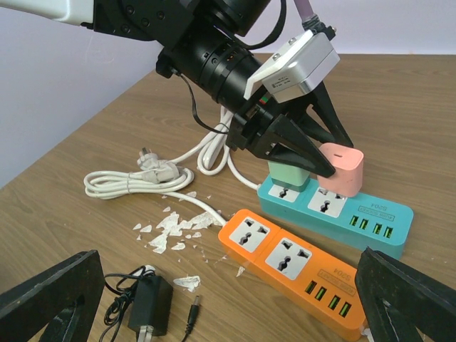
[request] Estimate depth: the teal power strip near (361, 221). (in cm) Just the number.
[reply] 27.4
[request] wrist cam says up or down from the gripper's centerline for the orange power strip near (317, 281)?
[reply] down
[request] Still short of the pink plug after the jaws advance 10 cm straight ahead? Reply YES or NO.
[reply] YES
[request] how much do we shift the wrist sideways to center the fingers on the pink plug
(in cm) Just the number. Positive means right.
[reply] 11.0
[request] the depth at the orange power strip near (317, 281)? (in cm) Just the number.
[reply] 24.5
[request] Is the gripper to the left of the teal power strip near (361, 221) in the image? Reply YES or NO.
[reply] YES
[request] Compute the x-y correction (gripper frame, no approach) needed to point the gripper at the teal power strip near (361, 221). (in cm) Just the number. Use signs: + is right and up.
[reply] [13.0, -9.3]
